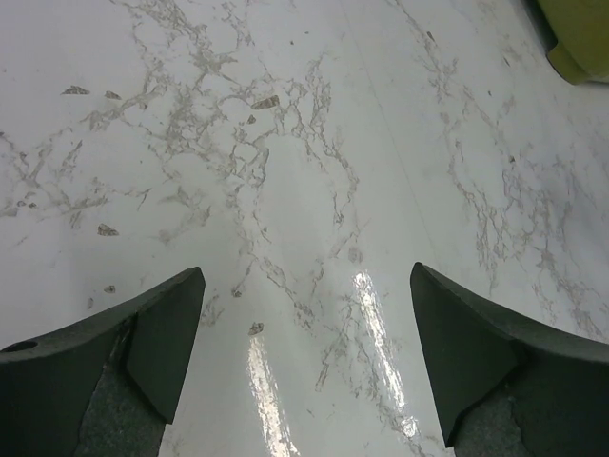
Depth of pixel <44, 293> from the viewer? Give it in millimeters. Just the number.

190

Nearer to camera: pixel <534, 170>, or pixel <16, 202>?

pixel <16, 202>

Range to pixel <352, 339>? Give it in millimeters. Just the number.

259

